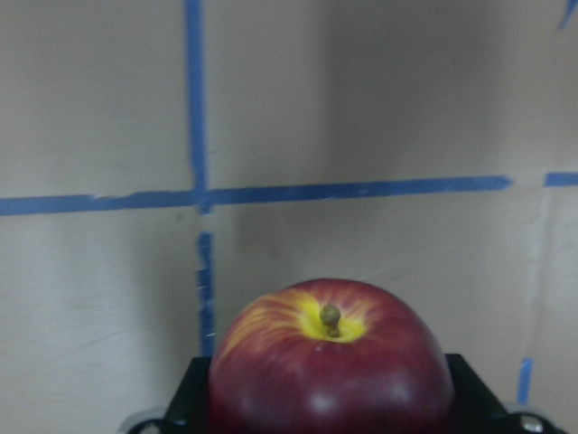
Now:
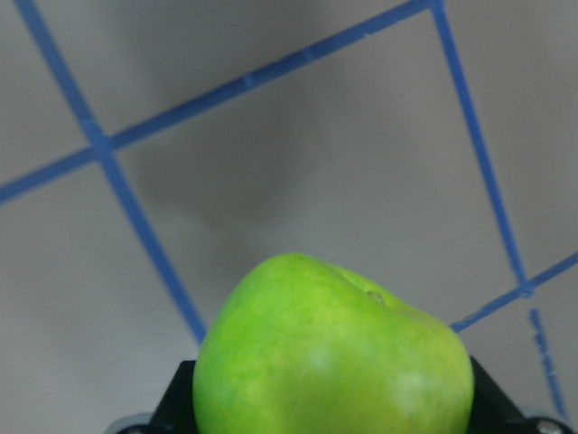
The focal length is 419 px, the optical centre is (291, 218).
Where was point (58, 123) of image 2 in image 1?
out of view
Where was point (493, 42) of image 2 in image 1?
out of view
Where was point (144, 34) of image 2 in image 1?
out of view
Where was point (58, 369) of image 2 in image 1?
out of view
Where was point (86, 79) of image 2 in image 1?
out of view
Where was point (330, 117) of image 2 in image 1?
out of view
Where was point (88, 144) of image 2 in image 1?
out of view
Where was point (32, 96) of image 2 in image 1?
out of view
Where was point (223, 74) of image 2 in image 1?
out of view
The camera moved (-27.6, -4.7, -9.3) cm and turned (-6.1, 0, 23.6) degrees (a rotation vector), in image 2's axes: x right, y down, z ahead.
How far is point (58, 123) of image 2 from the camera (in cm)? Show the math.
Match in image 1: out of view, so can't triangulate
Depth ≈ 24.7 cm
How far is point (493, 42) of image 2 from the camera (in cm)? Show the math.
Match in image 1: out of view, so can't triangulate
Depth ≈ 30.1 cm
